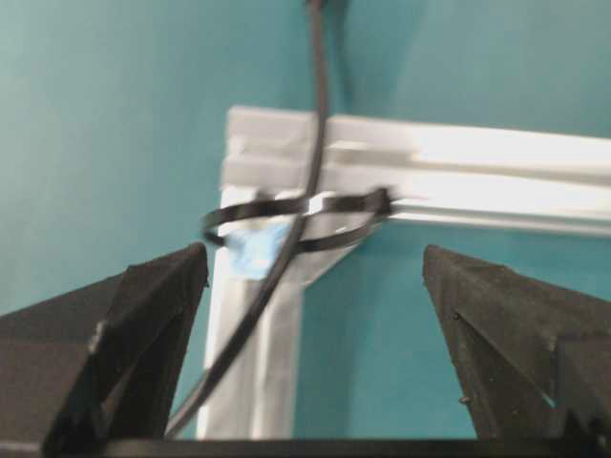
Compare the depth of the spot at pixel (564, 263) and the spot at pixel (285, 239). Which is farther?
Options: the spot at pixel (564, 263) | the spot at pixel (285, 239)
the spot at pixel (564, 263)
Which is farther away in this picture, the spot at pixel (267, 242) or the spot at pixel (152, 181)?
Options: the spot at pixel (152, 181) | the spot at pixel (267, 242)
the spot at pixel (152, 181)
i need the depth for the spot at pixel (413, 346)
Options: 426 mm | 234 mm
234 mm
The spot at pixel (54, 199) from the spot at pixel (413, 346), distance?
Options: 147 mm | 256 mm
147 mm
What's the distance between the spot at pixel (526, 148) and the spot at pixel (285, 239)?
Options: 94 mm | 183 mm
94 mm
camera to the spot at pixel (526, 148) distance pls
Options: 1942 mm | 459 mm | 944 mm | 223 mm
223 mm
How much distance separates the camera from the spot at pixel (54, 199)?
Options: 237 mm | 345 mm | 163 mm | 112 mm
237 mm
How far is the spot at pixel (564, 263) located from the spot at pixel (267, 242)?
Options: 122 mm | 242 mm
122 mm
